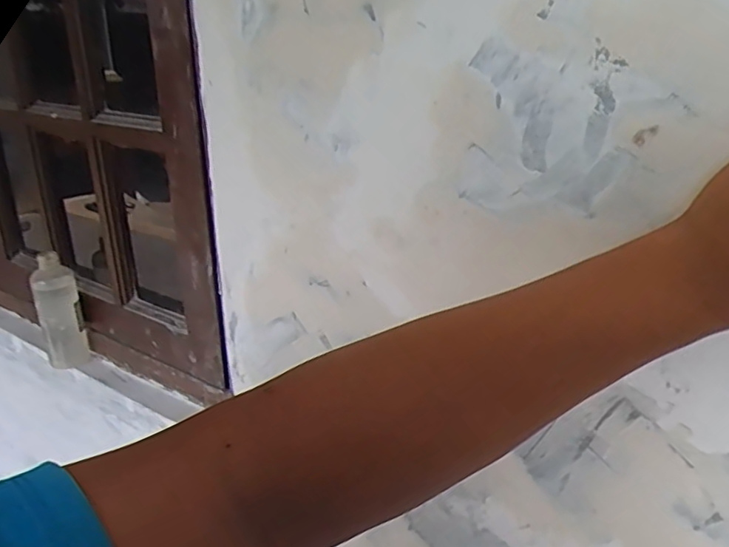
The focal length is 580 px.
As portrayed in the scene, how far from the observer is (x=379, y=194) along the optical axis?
0.409 m

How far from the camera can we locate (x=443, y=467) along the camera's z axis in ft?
0.894

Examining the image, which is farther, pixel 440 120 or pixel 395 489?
pixel 440 120

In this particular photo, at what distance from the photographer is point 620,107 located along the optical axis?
308 mm

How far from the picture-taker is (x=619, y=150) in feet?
1.031

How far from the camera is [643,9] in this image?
0.287m

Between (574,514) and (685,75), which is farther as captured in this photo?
(574,514)

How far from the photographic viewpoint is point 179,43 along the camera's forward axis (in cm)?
50.5

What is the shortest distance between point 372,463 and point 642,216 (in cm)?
19.9

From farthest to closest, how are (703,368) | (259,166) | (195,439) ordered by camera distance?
(259,166) > (703,368) > (195,439)

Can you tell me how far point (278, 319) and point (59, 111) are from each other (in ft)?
1.209

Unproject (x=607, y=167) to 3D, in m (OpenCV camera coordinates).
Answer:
(0.134, -0.059, 0.320)

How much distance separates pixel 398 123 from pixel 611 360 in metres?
0.204

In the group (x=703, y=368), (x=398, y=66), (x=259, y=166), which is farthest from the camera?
(x=259, y=166)

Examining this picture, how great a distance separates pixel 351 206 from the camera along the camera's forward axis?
1.405 ft

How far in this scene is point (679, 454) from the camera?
349 millimetres

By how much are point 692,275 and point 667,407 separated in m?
0.121

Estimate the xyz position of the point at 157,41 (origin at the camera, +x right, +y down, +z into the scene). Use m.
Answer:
(-0.186, -0.209, 0.519)

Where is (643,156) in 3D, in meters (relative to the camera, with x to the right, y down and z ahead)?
(0.149, -0.062, 0.308)

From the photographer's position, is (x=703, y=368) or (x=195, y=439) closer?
(x=195, y=439)

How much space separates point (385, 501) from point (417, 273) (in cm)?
18.0

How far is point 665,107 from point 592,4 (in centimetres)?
6.5

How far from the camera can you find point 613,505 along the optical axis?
386 mm
